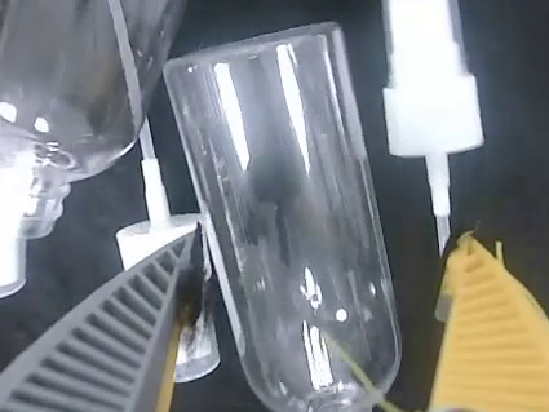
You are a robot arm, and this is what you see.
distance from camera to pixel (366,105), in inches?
Around 6.4 inches.

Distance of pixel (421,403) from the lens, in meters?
It's roughly 0.183 meters from the lens.

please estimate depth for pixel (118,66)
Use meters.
Close to 0.130 meters.

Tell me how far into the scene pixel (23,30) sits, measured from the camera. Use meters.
It's roughly 0.127 meters from the lens.

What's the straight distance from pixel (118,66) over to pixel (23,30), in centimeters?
~2.2 centimeters

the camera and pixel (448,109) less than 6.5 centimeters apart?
no

